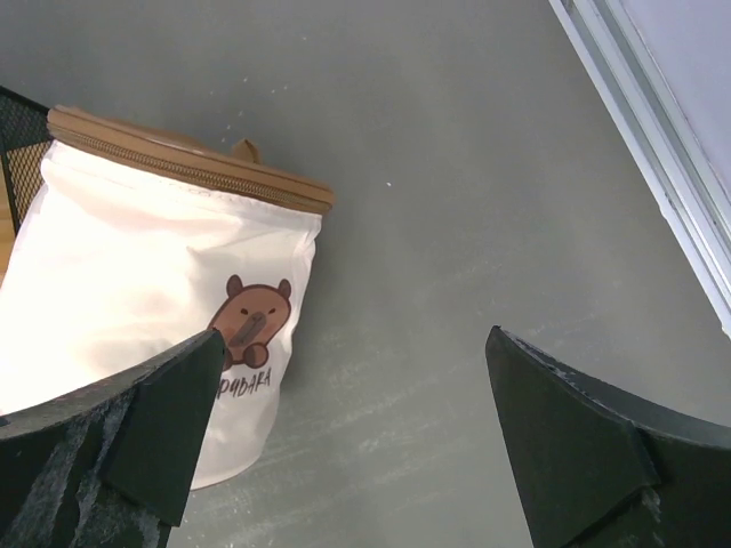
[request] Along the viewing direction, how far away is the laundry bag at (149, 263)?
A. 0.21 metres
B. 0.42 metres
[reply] A. 0.21 metres
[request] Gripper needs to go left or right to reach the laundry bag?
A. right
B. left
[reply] B. left
